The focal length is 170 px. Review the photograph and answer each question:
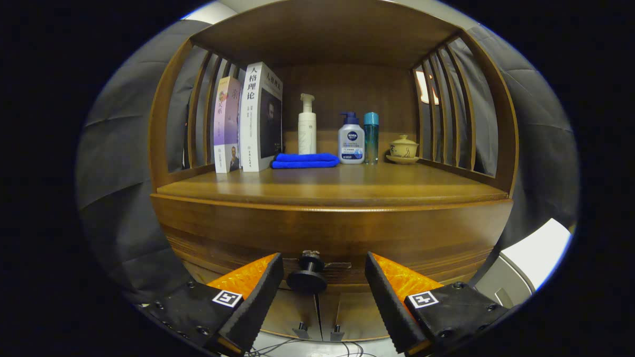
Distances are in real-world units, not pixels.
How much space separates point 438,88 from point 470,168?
0.781 ft

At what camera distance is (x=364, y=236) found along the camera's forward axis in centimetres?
14.9

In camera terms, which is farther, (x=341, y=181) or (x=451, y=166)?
(x=451, y=166)

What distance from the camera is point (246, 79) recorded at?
27.6cm

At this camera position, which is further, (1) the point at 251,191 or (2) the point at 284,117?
(2) the point at 284,117

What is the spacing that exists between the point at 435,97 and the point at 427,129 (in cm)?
11.5

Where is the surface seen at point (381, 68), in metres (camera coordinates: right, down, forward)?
(0.189, -0.404, 0.411)

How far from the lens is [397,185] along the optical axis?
7.78 inches

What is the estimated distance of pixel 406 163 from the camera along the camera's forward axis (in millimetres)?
387

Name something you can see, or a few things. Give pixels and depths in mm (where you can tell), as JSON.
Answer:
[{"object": "white pump bottle", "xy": [307, 126], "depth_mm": 381}, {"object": "wooden countertop", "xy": [330, 190], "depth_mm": 184}, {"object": "small drawer knob", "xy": [307, 276]}, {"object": "folded blue cloth", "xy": [305, 158], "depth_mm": 340}, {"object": "small lidded cup", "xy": [404, 149], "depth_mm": 375}]

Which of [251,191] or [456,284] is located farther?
[251,191]

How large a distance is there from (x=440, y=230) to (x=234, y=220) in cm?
21.6

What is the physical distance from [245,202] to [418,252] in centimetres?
19.1

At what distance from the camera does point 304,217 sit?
0.151 meters

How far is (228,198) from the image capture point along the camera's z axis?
168 mm

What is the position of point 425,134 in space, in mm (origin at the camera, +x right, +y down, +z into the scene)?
(296, -146, 400)

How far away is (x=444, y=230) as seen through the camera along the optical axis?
138 millimetres

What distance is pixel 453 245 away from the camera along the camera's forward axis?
139mm
